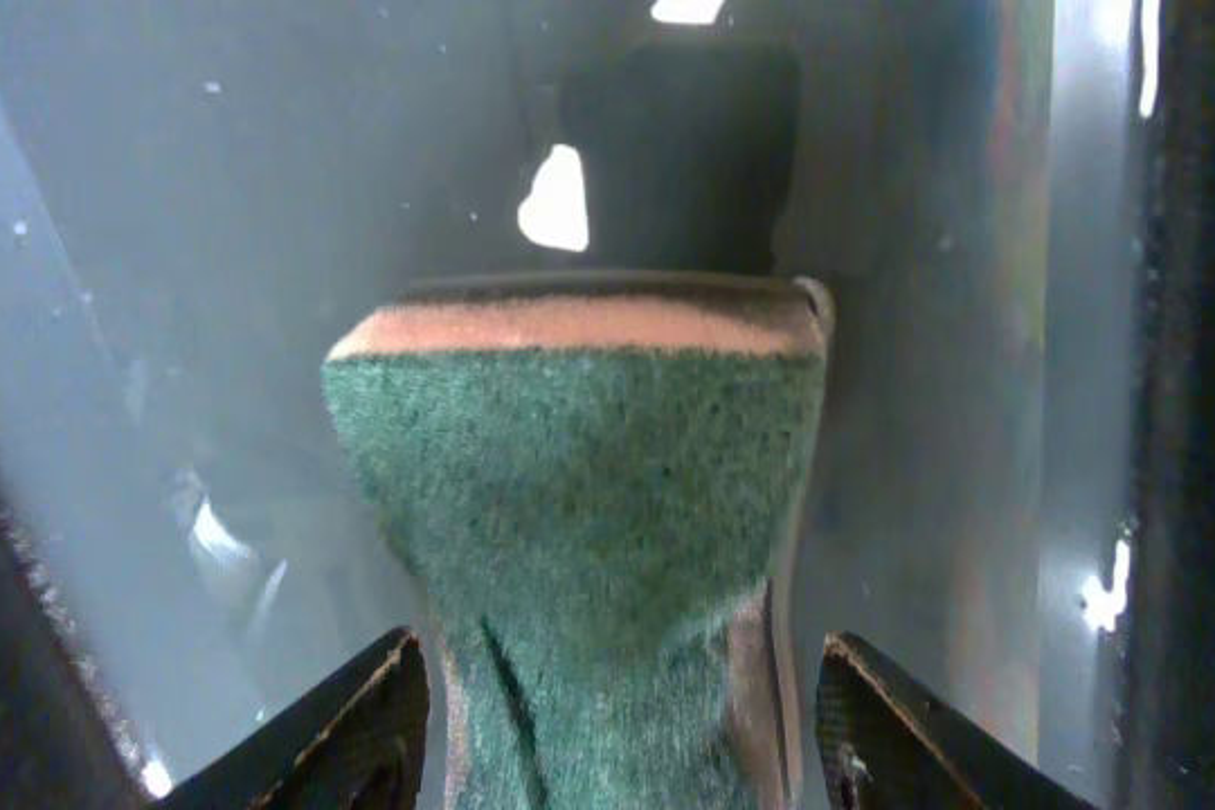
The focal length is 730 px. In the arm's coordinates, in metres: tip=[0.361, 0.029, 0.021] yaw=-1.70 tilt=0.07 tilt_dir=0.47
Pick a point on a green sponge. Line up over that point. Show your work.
Green sponge: at (579, 518)
Where the gripper would land: (617, 670)
Gap right in the picture ≈ -0.003 m
Gap up in the picture ≈ 0.027 m
Picture right, in the arm's axes = (cos(yaw), sin(yaw)) = (cos(-1.70), sin(-1.70)) = (-0.129, -0.992)
Picture up, in the arm's axes = (-sin(yaw), cos(yaw)) = (0.992, -0.129)
Move = gap right × picture right + gap up × picture up = -0.003 × (-0.129, -0.992) + 0.027 × (0.992, -0.129) = (0.027, -0.001) m
Goal = tip + move = (0.361, 0.029) + (0.027, -0.001) = (0.388, 0.028) m
Length of the move = √(0.027² + (-0.001)²) = 0.027 m
Lined up to begin with (within 0.02 m)? 0.027 ≥ 0.02, so no
